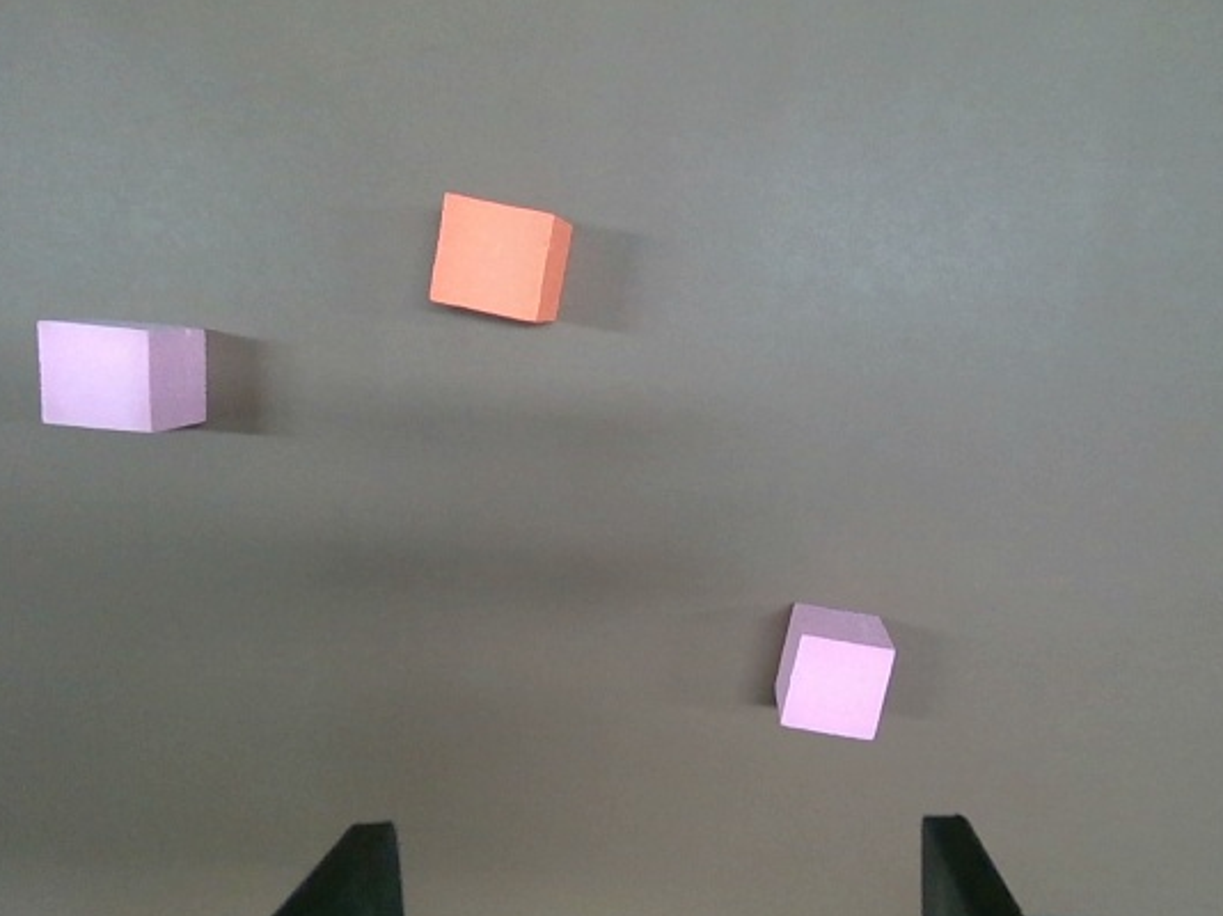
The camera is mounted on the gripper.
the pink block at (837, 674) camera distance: 21.3 inches
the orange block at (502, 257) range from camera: 19.3 inches
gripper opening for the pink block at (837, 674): 2.7 inches
